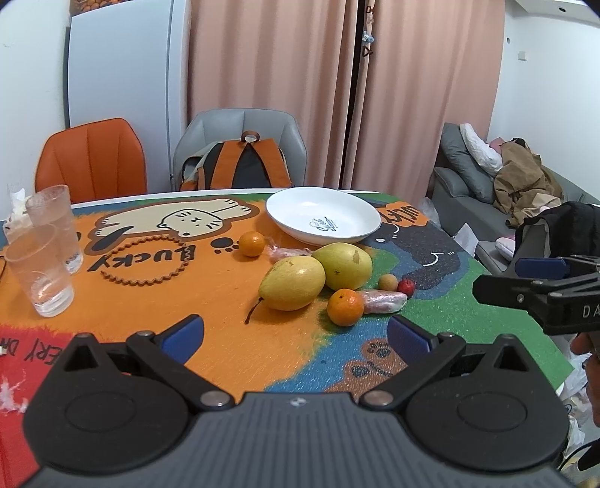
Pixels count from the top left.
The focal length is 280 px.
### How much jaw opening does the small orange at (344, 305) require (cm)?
approx. 4.2 centimeters

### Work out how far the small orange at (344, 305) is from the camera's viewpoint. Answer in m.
approx. 0.305 meters

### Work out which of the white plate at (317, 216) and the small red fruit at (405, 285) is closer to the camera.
the small red fruit

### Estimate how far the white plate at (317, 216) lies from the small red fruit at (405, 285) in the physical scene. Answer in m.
approx. 0.239 meters

